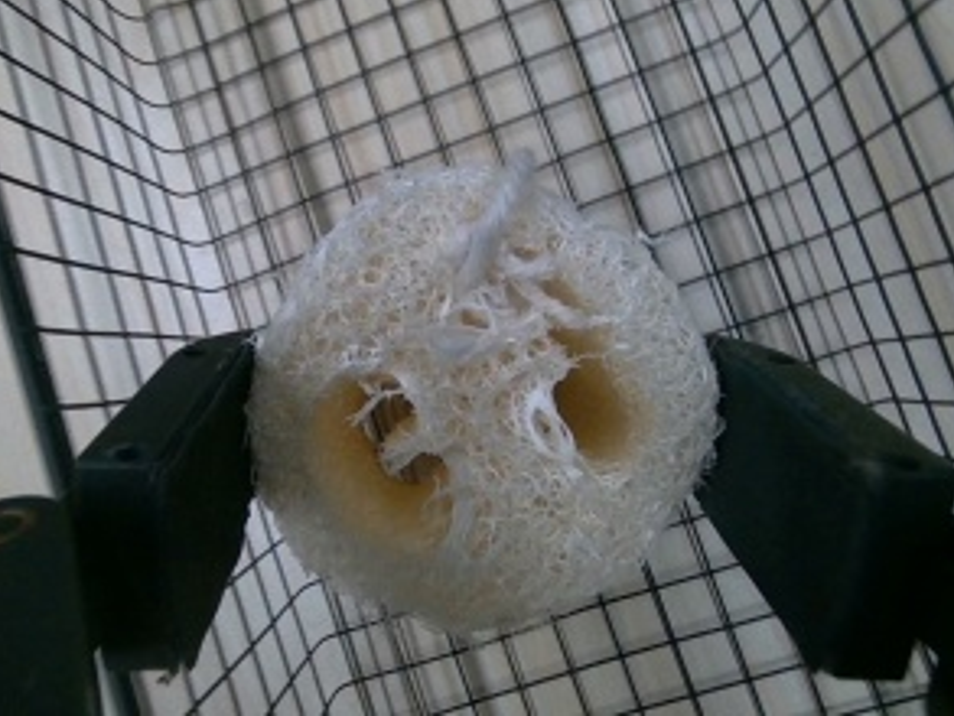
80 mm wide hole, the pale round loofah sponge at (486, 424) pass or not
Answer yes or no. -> yes
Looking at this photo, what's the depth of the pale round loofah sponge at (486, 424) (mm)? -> Approximately 76 mm.
